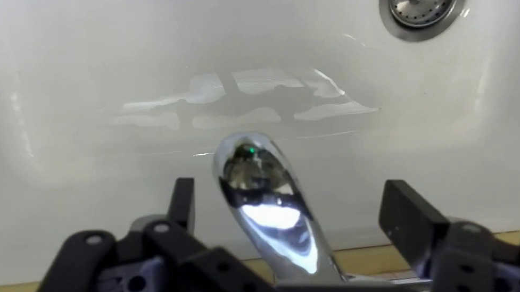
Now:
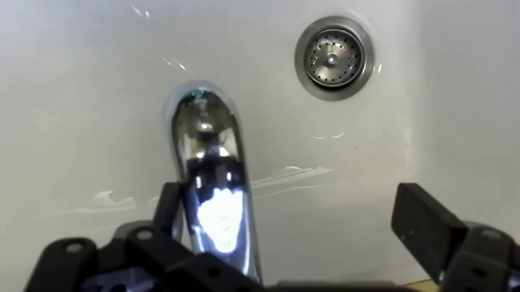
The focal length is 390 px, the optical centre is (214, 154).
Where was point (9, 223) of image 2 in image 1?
[76, 139]
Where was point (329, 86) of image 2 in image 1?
[409, 25]
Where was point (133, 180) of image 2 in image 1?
[197, 107]
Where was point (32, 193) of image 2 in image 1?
[98, 112]
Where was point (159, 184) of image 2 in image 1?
[222, 114]
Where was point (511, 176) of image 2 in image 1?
out of view
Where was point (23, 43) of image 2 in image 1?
out of view
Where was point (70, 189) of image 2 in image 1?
[135, 112]
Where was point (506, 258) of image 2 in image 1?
on the gripper
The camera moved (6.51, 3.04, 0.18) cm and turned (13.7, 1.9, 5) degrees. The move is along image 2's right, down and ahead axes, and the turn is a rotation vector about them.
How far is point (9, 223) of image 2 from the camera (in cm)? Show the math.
In image 1: (76, 139)
Lens distortion: small
With the camera's turn undone = (76, 139) rotated by (-13.7, -1.9, -5) degrees = (61, 247)
Disparity in x = 61 − 9 = 52 px
Pixels from centre = 61 − 214 = -153 px
Depth = (focal length × move right − pixels from centre × move ahead) ÷ disparity = (390 × 6.51 − (-153) × 0.18) ÷ 52 = (2538.9 − (-27.54)) ÷ 52 = 2566.44 ÷ 52 = 49.4 cm
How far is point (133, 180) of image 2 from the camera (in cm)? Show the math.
In image 1: (197, 107)
Lens distortion: small
With the camera's turn undone = (197, 107) rotated by (-13.7, -1.9, -5) degrees = (184, 203)
Disparity in x = 184 − 133 = 51 px
Pixels from centre = 184 − 214 = -30 px
Depth = (focal length × move right − pixels from centre × move ahead) ÷ disparity = (390 × 6.51 − (-30) × 0.18) ÷ 51 = (2538.9 − (-5.4)) ÷ 51 = 2544.3 ÷ 51 = 49.9 cm
